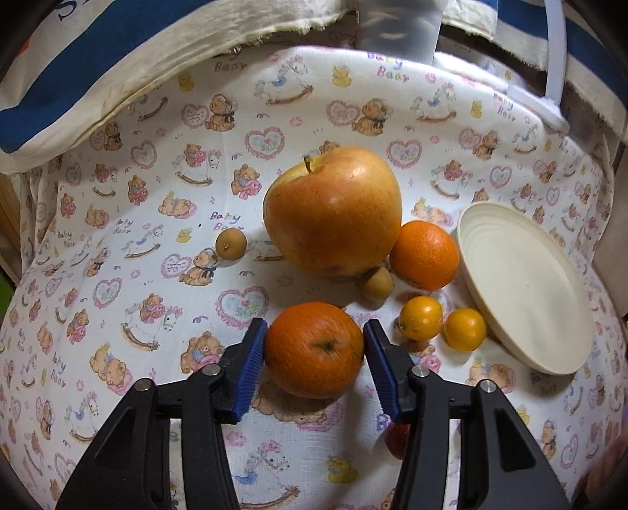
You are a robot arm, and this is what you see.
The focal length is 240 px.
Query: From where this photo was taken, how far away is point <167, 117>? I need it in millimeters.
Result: Close to 165 millimeters.
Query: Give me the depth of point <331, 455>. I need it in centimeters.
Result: Roughly 9.5 centimeters from the viewpoint.
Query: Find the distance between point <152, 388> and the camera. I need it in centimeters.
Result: Roughly 6.2 centimeters.
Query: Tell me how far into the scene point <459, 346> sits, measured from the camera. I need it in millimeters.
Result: Estimated at 123 millimeters.
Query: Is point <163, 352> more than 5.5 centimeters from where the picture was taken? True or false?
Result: true
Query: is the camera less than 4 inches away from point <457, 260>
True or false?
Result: false
